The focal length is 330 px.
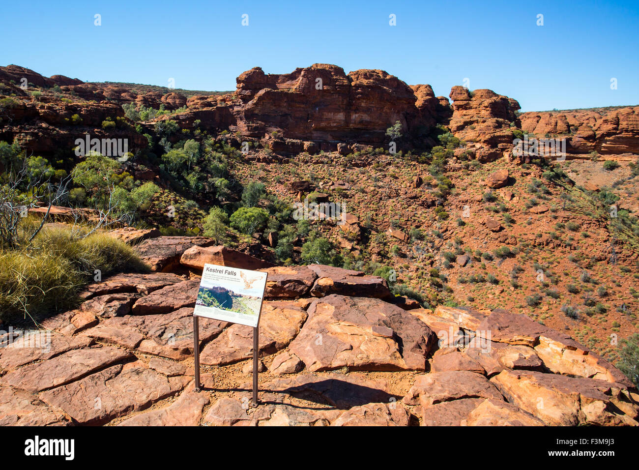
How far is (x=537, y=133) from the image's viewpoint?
4581 cm

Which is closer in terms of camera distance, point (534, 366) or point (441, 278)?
point (534, 366)

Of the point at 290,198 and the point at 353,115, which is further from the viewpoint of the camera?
the point at 353,115

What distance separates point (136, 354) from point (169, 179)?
84.6 feet

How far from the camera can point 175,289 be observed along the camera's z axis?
6816 mm

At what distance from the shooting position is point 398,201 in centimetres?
3188

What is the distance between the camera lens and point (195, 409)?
3752mm

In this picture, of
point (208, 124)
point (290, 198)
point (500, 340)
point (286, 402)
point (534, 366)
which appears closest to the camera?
point (286, 402)

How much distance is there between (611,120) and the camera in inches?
1698

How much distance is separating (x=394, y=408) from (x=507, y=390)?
1.86 metres

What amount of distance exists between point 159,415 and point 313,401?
70.6 inches

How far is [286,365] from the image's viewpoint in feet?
16.5

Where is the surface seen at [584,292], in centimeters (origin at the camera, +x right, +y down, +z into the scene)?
(1603, 346, 1995)

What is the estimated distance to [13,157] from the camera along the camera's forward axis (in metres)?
19.5

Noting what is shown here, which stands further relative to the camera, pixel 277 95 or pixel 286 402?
pixel 277 95

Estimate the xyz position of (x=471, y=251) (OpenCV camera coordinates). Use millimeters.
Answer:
(11451, 1281, 24922)

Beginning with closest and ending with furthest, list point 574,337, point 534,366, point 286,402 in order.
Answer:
1. point 286,402
2. point 534,366
3. point 574,337

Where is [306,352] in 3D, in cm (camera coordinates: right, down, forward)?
(-20, 190, 536)

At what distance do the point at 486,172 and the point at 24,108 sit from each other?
37.8m

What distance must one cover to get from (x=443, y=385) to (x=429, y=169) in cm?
3361

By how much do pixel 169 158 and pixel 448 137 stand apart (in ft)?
101

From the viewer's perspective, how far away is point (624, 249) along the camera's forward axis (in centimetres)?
2145

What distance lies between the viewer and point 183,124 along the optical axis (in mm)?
37625
